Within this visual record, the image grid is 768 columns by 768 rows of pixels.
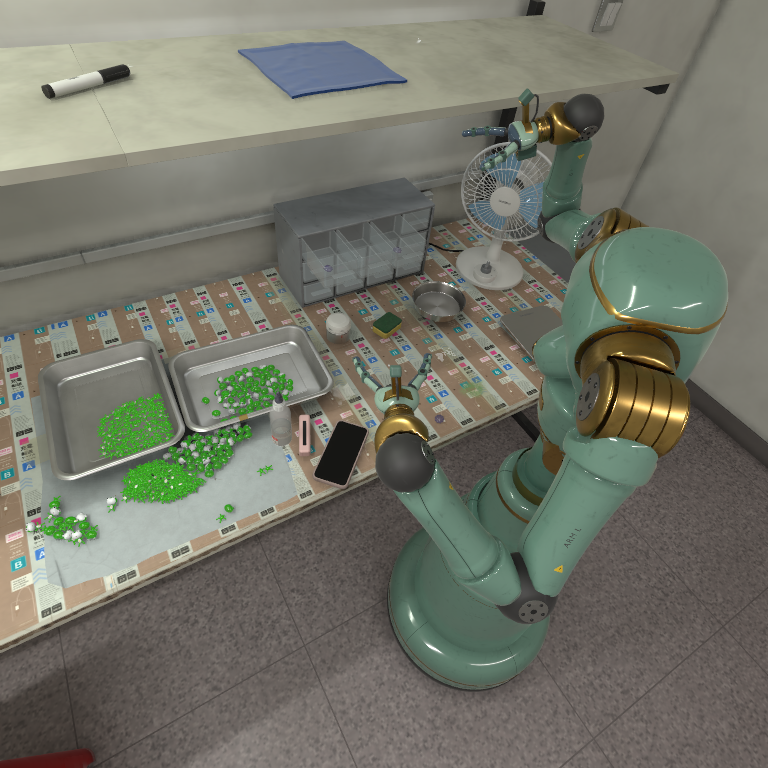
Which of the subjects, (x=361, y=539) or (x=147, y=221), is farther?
(x=361, y=539)

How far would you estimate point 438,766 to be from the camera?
1304mm

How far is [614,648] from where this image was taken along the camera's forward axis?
1532 mm

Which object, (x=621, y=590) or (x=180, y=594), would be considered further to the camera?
(x=621, y=590)

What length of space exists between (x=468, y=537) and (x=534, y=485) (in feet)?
1.305

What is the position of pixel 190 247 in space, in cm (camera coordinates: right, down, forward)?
(-50.9, -35.9, 130.4)

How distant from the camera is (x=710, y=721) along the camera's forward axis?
4.678ft

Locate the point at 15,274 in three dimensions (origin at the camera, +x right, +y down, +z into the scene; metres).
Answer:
(-0.831, -0.247, 1.116)

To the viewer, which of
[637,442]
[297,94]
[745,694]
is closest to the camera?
[637,442]

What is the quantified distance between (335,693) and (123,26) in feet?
5.396

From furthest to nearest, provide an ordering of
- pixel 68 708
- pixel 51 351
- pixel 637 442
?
pixel 68 708 > pixel 51 351 > pixel 637 442

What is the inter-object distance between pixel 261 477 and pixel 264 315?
0.493 m

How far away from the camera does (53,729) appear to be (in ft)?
4.216

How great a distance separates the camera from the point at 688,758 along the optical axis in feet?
4.473

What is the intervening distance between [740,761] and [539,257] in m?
1.617

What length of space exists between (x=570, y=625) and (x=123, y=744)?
4.281ft

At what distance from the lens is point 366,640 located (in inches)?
58.51

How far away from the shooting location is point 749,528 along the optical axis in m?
1.847

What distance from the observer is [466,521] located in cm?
58.1

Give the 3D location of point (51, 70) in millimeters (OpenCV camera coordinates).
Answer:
(-526, -496, 783)

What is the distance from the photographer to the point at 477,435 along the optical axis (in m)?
2.018

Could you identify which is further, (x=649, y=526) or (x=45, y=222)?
(x=649, y=526)

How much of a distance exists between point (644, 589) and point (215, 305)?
1.638 meters
